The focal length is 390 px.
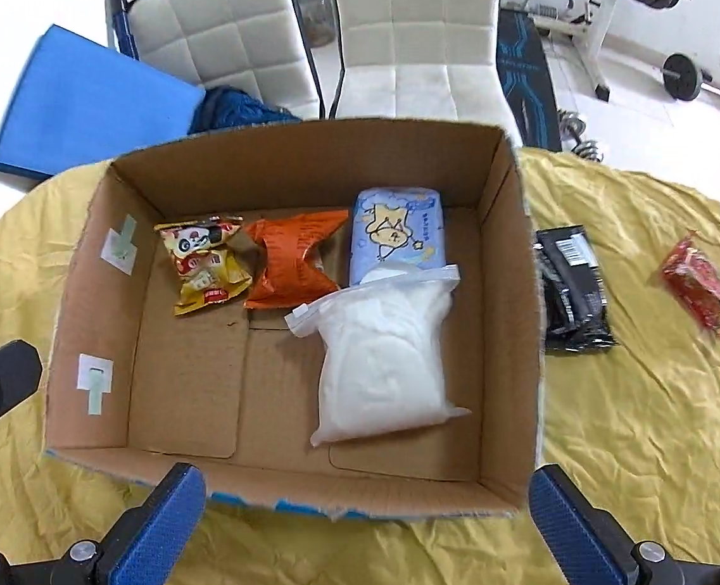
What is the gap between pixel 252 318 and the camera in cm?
30.9

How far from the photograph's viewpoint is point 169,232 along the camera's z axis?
0.955 ft

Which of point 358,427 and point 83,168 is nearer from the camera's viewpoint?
point 358,427

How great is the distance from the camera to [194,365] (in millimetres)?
300

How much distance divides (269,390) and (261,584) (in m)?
0.157

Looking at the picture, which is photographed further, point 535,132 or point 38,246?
point 535,132

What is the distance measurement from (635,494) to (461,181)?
0.292m

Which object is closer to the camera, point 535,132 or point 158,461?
point 158,461

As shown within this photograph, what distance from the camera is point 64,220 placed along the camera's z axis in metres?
0.394

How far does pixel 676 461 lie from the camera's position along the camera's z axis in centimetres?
22.8

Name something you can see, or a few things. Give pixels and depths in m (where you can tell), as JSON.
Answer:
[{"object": "black packet", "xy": [572, 290], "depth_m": 0.287}, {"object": "orange bag", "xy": [293, 258], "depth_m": 0.275}, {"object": "yellow panda snack bag", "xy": [204, 264], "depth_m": 0.292}, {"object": "blue pack", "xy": [401, 230], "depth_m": 0.284}, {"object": "open cardboard box", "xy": [521, 318], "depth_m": 0.207}, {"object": "red packet", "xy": [701, 287]}]

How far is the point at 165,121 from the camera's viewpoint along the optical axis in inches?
26.00

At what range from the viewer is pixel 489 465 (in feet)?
0.752

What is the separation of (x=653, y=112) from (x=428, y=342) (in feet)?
6.358

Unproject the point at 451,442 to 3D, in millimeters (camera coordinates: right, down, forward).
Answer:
(66, 106, 259)

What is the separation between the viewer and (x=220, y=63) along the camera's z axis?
2.363ft

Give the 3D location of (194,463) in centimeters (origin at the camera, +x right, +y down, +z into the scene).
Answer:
(-12.7, 12.5, 25.6)

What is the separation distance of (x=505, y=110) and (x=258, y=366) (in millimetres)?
781
